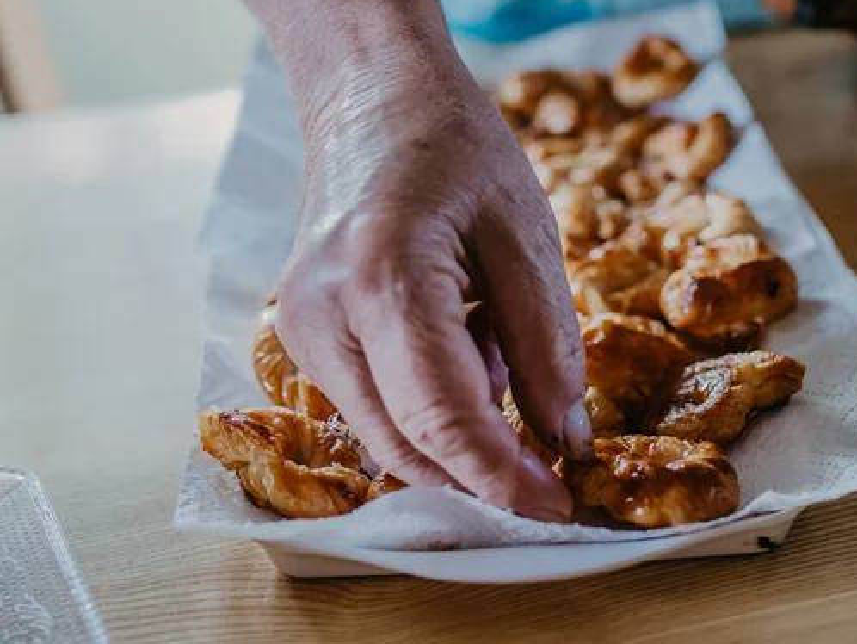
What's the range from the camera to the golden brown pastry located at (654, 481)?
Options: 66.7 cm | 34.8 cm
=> 66.7 cm
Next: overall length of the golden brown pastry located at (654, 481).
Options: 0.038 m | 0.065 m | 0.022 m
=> 0.065 m
